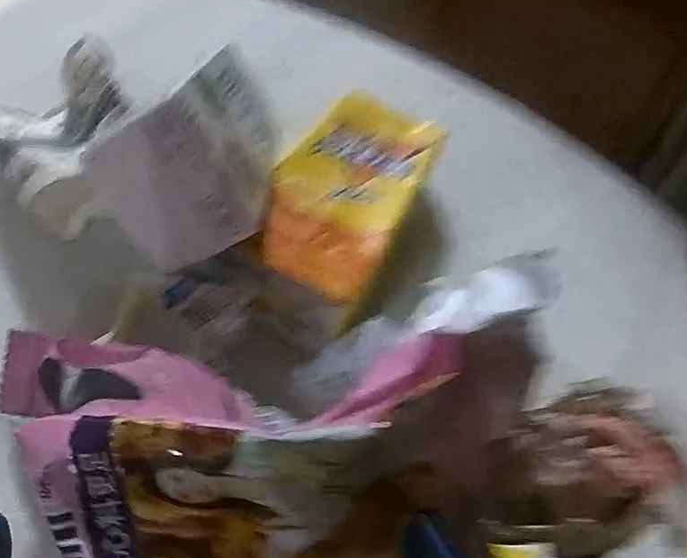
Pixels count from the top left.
Prompt: Point 246,115 and point 398,118: which one is nearer to the camera?
Response: point 246,115

Prompt: How far back is point 47,130 relative to point 540,504, as seen by the camera in cm?
Response: 5.7

Prompt: Need depth of point 2,270 from the camera. In cm, please.
Response: 19.5

Prompt: What's nearer the camera in this picture, point 425,19 or point 628,432?
Response: point 628,432

Prompt: Tell me how far it is between point 2,270 and point 425,19. In cm, please.
Response: 66.9

Prompt: Please determine how far apart point 398,118 and point 540,504 are. In cm, please.
Response: 18.6

Prompt: Distance from point 47,130 to point 246,115 in cm?
Response: 9.8

